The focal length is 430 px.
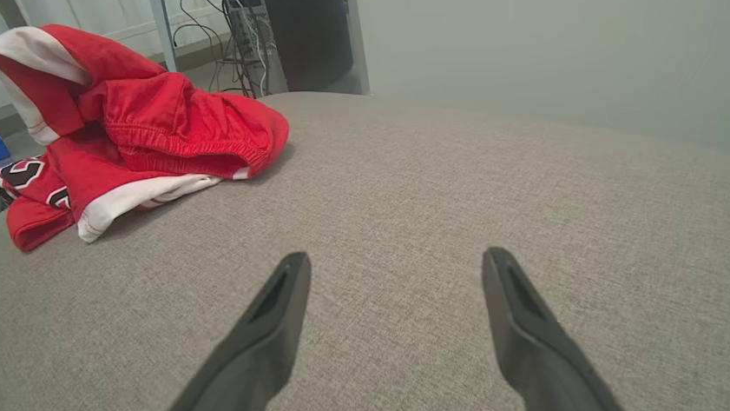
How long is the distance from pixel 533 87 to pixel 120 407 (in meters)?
0.690

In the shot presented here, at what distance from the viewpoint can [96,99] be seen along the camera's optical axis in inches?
13.50

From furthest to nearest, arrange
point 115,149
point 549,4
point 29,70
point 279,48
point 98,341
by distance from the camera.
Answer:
point 279,48 > point 549,4 > point 115,149 > point 29,70 > point 98,341

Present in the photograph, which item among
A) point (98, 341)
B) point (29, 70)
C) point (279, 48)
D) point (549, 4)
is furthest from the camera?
point (279, 48)

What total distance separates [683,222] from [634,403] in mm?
134

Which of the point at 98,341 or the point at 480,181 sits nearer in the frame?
the point at 98,341

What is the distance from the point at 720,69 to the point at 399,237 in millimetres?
536

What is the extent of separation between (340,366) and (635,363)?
0.131 meters

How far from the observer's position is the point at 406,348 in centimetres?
19.9

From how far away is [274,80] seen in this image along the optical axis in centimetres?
140.4

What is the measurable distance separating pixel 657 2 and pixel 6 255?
762 mm

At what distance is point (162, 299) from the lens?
0.271 meters

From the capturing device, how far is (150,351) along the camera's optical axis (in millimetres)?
238

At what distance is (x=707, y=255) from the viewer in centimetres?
21.3

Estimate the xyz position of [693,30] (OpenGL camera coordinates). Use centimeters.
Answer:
(41.9, 22.3, -51.9)

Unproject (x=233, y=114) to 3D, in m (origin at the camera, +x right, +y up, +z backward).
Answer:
(-0.115, 0.080, -0.388)

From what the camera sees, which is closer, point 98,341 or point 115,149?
point 98,341

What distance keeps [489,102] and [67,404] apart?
71.4 cm

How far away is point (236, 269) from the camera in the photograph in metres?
0.277

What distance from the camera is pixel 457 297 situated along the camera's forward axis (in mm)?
219

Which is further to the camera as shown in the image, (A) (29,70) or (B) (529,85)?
(B) (529,85)

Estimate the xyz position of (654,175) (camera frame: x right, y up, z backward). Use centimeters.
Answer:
(20.5, 2.2, -28.9)

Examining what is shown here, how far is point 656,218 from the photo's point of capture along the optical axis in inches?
9.65
